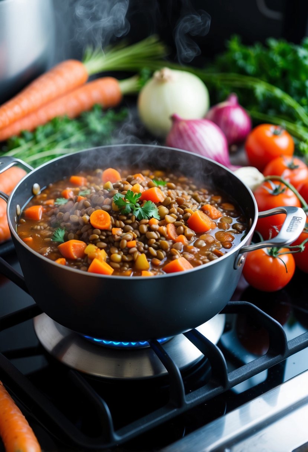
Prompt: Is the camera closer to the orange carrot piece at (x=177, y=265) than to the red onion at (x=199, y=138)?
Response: yes

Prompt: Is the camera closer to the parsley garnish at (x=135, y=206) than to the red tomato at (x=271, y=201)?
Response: yes

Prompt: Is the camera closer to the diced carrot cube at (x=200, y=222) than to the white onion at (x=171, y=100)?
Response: yes

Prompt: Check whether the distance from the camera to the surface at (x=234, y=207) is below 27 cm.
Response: no

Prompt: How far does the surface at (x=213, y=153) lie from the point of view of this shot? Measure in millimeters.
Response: 788 mm

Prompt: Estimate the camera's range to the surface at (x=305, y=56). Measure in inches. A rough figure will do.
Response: 33 in

